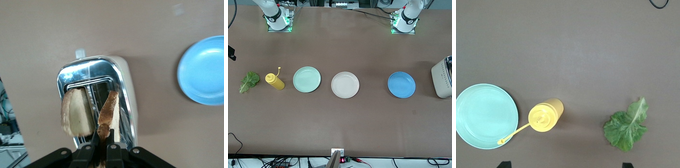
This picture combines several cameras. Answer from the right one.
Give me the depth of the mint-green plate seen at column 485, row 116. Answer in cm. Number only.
57.6
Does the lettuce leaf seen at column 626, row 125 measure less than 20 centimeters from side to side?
Yes.
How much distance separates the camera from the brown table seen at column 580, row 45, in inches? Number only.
22.1
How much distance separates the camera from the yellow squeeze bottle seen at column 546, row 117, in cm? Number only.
40.5
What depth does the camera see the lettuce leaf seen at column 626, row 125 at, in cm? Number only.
56.3
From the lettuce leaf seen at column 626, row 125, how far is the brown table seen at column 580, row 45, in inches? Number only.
10.9
